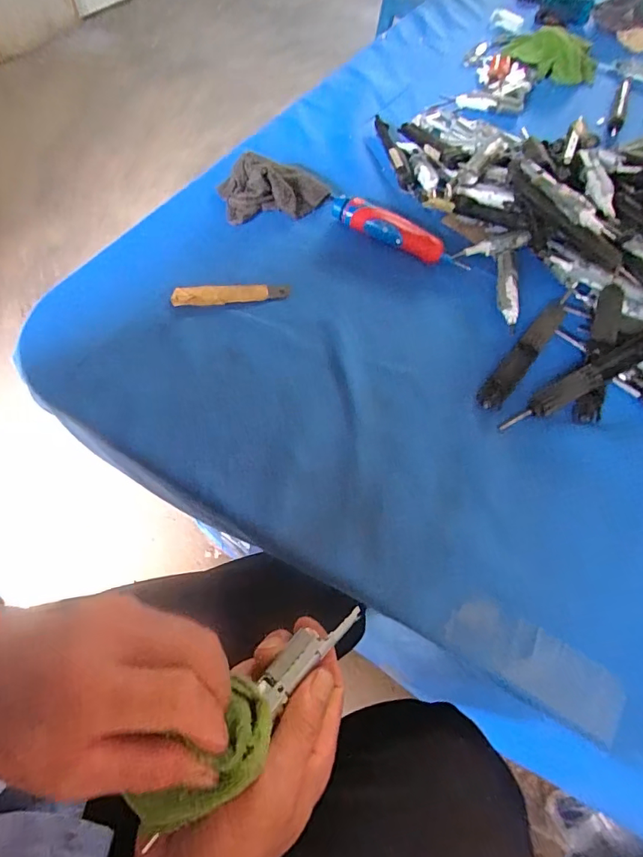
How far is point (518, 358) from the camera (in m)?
0.42
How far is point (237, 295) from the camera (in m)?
0.46
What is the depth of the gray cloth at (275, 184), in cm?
52.2
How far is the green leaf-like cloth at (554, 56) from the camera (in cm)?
72.0
